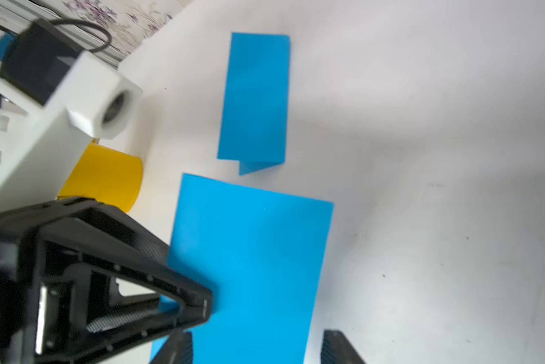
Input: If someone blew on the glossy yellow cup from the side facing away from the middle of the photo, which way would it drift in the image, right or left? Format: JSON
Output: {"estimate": "right"}
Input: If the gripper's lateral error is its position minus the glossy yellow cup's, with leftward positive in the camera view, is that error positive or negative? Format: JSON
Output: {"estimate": "negative"}
